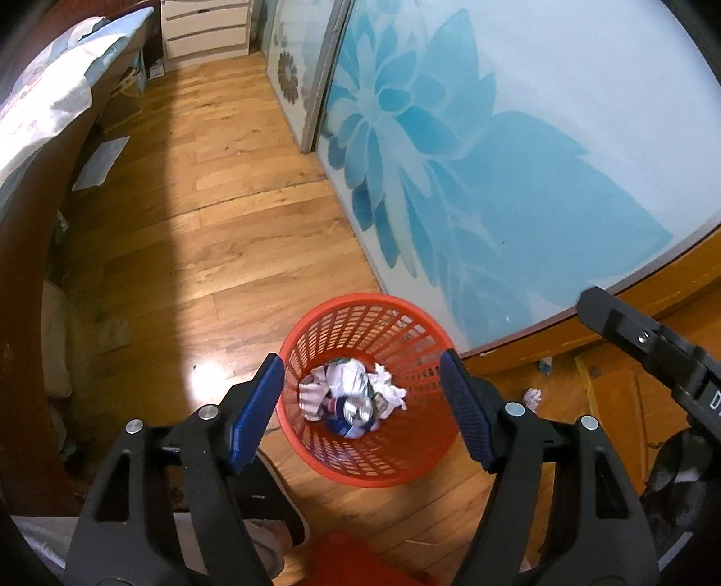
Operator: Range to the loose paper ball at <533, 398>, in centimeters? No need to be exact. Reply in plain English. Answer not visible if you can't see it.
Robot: 60 centimetres or so.
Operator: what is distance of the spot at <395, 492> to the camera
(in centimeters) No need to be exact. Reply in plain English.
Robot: 51 centimetres.
